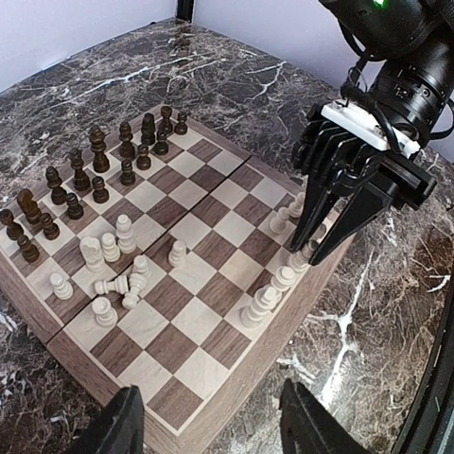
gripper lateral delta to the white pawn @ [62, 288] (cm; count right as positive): -11.5
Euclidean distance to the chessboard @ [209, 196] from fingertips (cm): 24.6
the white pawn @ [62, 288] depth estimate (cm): 23.8
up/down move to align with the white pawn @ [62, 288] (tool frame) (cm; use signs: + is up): -5.3
